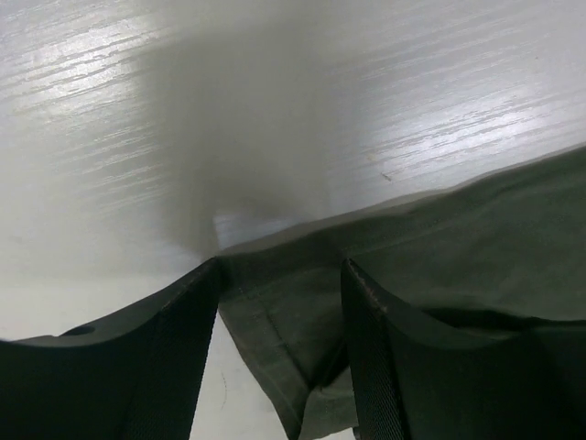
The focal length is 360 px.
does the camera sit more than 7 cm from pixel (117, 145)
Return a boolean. True
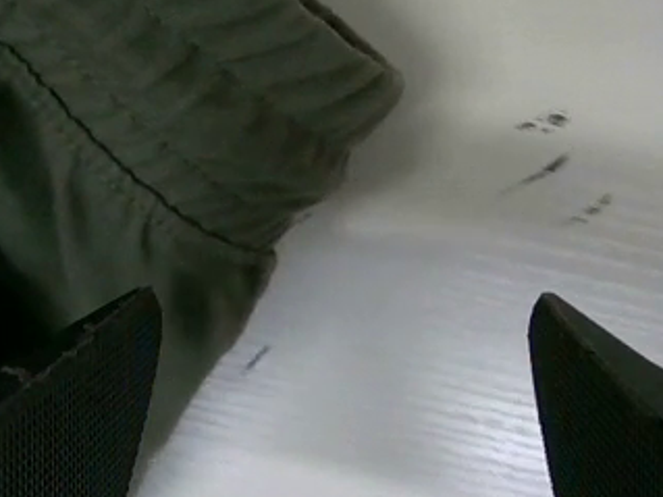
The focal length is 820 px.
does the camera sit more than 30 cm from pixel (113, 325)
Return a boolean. False
